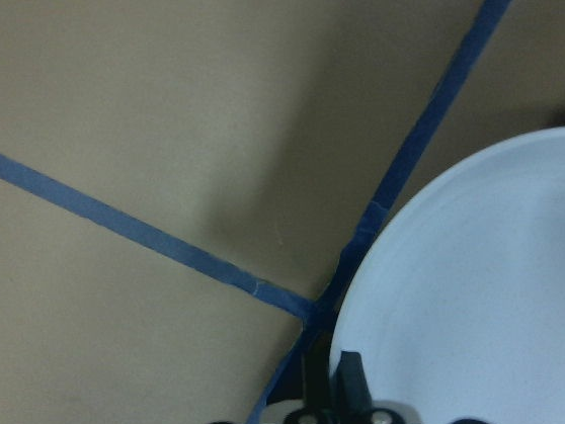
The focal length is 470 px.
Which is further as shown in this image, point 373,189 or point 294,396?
point 294,396

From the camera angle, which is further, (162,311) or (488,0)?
(162,311)

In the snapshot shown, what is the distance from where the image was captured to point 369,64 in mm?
192

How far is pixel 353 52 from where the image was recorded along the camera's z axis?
7.50 inches

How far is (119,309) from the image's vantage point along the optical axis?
0.699ft

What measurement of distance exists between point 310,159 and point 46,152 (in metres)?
0.110

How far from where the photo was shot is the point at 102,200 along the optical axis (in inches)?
7.96

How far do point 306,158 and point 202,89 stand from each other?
2.02 inches

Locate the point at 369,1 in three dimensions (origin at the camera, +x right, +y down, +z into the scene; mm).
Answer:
(34, -84, 186)

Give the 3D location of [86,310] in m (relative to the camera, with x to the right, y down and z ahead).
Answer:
(-0.088, 0.044, 0.213)

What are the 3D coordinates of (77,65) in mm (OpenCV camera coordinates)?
(-82, -59, 190)

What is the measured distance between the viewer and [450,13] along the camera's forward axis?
18.8cm

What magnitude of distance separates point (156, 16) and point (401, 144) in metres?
0.112

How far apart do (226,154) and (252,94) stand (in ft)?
0.089

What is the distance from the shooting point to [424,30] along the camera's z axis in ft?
0.621

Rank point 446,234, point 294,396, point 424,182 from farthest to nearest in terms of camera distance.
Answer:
point 294,396 > point 424,182 > point 446,234

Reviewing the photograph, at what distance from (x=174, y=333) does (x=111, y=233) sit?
0.054 metres

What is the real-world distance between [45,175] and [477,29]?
18.8 cm

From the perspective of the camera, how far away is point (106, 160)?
0.650ft

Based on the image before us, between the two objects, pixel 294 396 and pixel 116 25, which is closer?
pixel 116 25

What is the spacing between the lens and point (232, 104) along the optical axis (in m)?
0.194

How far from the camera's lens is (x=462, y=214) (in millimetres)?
181

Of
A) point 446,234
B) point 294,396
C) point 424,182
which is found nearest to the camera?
point 446,234
